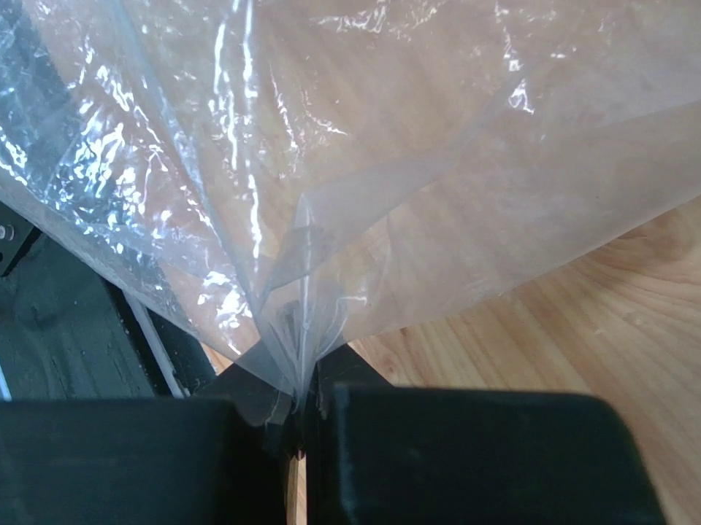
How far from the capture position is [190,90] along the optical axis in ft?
0.639

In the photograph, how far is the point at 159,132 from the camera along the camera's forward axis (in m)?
0.194

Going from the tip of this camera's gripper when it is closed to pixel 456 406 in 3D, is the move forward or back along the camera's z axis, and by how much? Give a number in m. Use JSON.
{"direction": "back", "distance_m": 0.114}

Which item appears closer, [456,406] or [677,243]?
[456,406]

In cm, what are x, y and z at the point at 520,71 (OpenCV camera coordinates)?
(5.3, -6.0, 15.3)

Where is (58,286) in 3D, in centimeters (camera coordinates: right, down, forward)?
(-17.4, 1.5, 26.2)

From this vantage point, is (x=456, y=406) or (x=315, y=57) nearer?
(x=456, y=406)

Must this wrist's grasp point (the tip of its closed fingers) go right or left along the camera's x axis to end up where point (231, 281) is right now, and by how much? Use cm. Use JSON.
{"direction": "left", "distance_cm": 3.0}

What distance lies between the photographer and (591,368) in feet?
0.472

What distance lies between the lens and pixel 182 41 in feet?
0.644

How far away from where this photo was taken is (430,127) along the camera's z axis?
16.7 cm

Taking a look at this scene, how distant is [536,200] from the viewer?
0.495 feet

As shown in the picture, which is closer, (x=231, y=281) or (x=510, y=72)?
(x=510, y=72)

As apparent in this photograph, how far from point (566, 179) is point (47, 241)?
0.277 metres

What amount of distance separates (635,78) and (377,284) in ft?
0.319

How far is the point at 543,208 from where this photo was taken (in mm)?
150

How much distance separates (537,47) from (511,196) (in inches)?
1.84

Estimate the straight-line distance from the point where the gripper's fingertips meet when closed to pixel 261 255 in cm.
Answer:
4.0

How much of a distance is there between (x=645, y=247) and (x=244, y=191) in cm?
13.7

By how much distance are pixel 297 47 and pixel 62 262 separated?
186 mm

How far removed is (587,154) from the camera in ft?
0.476

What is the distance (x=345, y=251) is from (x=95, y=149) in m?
0.123

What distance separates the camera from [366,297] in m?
0.170

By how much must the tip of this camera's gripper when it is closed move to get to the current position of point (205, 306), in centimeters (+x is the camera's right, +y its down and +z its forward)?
(-4.1, 0.1, 3.2)

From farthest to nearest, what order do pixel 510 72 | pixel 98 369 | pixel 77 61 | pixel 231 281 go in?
pixel 98 369
pixel 77 61
pixel 231 281
pixel 510 72

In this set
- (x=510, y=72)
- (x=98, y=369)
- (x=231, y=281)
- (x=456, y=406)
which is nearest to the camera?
(x=456, y=406)

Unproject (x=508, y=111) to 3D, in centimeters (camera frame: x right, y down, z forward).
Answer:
(5.0, -4.8, 15.5)
